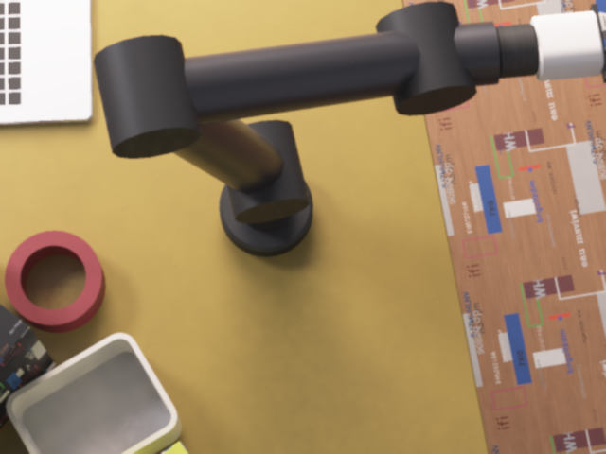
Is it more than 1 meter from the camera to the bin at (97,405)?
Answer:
Yes.
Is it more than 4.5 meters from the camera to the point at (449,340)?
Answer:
No.
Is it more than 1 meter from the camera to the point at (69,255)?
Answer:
Yes.
